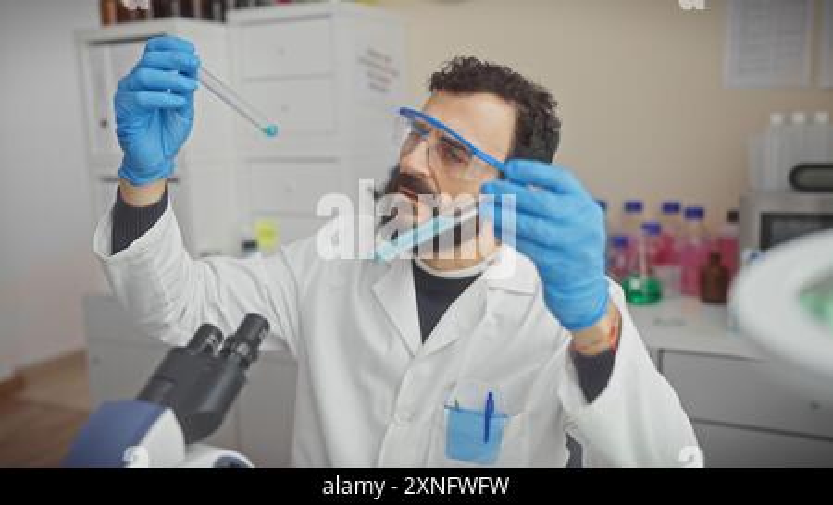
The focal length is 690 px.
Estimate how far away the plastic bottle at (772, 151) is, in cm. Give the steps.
Edge pixels: (774, 112), (774, 190)
Actual size ≈ 16.1 cm
Size in the image = 190 − 112 = 78 px
Depth = focal length × actual size ÷ size in the image = 690 × 16.1 ÷ 78 = 142.4 cm
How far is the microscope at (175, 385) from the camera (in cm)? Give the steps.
Edge pixels: (62, 462), (252, 463)
Actual size ≈ 15.1 cm
Size in the image = √((252 − 62)² + (463 − 462)²) = 190 px
Depth = focal length × actual size ÷ size in the image = 690 × 15.1 ÷ 190 = 54.8 cm
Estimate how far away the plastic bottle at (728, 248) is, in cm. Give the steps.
Edge pixels: (731, 209), (730, 279)
Actual size ≈ 12.9 cm
Size in the image = √((731 − 730)² + (279 − 209)²) = 70 px
Depth = focal length × actual size ÷ size in the image = 690 × 12.9 ÷ 70 = 127.2 cm
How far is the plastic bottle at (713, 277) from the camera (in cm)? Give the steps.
Edge pixels: (716, 251), (713, 304)
Actual size ≈ 8.5 cm
Size in the image = √((716 − 713)² + (304 − 251)²) = 53 px
Depth = focal length × actual size ÷ size in the image = 690 × 8.5 ÷ 53 = 110.7 cm
